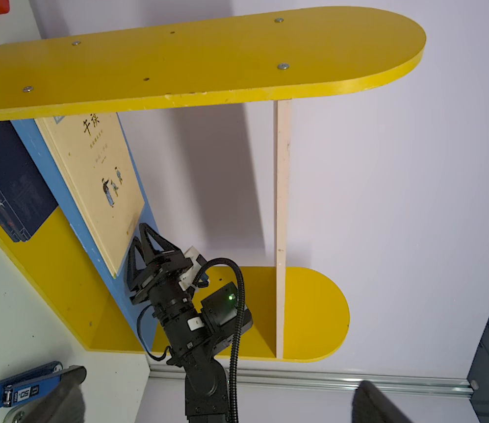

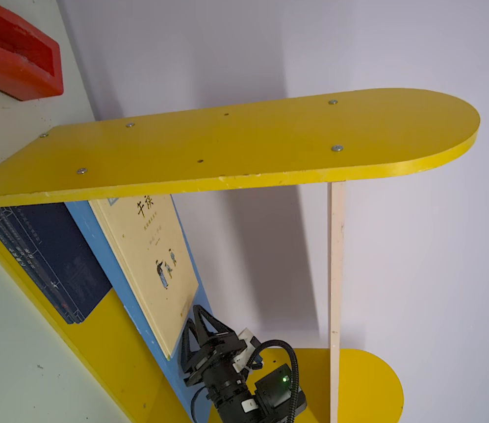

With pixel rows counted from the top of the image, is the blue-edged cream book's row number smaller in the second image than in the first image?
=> No.
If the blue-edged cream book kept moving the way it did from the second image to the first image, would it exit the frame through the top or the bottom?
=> The top.
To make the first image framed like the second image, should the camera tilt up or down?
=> Up.
